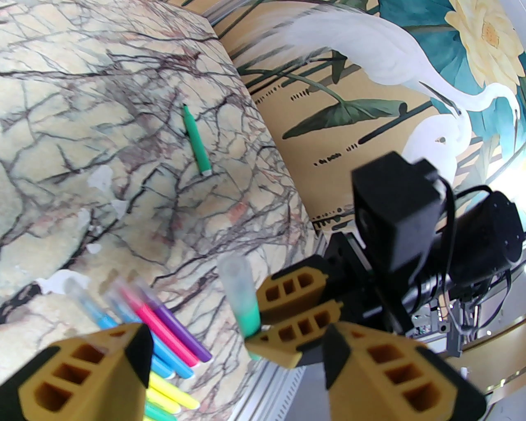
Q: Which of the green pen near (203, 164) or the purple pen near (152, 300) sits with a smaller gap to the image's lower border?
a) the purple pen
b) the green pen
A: a)
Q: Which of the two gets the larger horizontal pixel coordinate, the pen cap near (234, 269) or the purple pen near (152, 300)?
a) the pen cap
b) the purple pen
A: a)
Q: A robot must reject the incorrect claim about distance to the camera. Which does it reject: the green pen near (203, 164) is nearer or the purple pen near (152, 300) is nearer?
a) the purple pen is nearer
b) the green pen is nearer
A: b)
